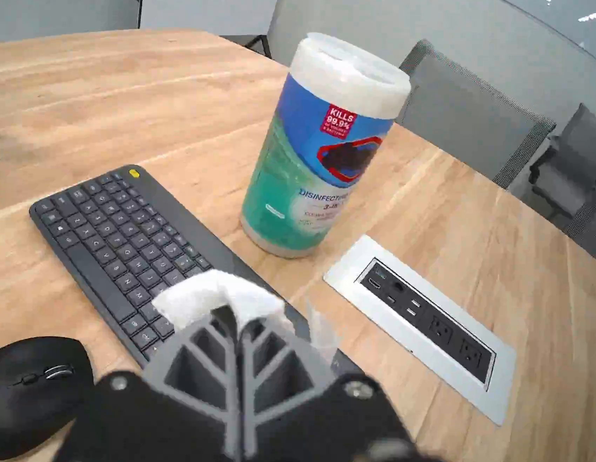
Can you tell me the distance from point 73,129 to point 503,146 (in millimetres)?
982

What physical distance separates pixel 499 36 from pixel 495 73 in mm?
232

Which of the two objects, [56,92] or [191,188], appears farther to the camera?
[56,92]

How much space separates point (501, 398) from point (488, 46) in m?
2.340

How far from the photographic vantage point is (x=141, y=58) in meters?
0.654

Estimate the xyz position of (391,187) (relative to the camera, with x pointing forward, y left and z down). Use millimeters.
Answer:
(614, -164, -77)

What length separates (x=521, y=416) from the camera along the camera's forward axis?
14.23 inches

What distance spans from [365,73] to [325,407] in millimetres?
251

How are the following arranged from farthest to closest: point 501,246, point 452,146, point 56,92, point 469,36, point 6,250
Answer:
1. point 469,36
2. point 452,146
3. point 501,246
4. point 56,92
5. point 6,250

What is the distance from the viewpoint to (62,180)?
1.142ft

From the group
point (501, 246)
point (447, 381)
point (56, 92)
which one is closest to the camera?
point (447, 381)

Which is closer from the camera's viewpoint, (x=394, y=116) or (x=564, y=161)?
(x=394, y=116)

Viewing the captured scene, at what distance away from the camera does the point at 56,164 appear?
14.24 inches

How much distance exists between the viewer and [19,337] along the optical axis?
0.732 feet

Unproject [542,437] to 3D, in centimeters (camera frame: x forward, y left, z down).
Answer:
(35.1, -28.2, 23.0)

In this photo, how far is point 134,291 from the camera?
27.6cm

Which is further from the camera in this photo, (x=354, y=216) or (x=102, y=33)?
(x=102, y=33)

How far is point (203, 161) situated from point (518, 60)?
91.49 inches

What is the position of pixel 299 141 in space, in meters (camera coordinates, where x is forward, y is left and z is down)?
(0.301, -0.003, -0.079)

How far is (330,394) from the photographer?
7.0cm

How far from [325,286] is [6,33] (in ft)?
6.648

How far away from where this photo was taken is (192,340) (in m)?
0.090

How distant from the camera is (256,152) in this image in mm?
537
